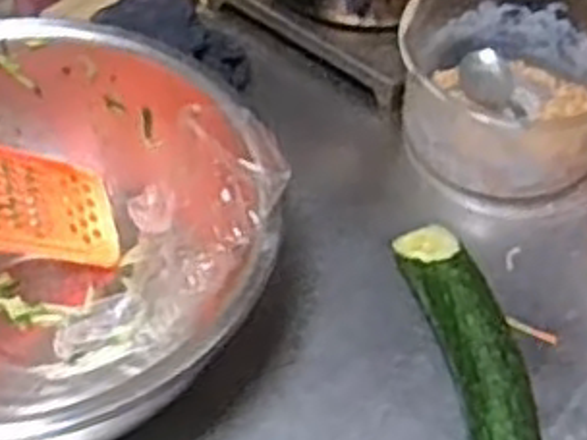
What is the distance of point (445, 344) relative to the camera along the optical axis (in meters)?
0.80

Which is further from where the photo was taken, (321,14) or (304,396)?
(321,14)

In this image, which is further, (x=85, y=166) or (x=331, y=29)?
(x=331, y=29)

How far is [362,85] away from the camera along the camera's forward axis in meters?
0.98

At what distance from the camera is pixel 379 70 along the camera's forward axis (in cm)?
95.8

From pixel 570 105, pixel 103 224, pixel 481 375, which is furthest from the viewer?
pixel 570 105

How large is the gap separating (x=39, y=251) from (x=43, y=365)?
0.257 ft

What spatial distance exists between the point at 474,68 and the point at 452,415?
32.2 cm

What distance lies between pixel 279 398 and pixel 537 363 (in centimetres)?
18.6

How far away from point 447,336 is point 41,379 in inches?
10.74

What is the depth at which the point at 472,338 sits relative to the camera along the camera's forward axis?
0.76m

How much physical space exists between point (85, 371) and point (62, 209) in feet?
0.41

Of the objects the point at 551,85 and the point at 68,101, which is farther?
the point at 551,85

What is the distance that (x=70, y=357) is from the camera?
2.587 feet

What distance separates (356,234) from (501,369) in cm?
16.4

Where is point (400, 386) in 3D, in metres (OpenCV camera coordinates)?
(0.072, 0.111, 0.780)

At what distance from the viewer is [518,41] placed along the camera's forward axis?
3.191 ft

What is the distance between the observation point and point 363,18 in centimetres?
96.0

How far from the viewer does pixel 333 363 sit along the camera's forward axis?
789 mm

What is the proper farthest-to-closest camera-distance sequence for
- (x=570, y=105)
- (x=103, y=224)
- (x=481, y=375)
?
(x=570, y=105), (x=103, y=224), (x=481, y=375)

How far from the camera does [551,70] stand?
0.97 meters

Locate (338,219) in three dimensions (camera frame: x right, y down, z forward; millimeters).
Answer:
(33, -1, 862)

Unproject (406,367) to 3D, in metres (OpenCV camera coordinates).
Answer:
(0.076, 0.100, 0.790)
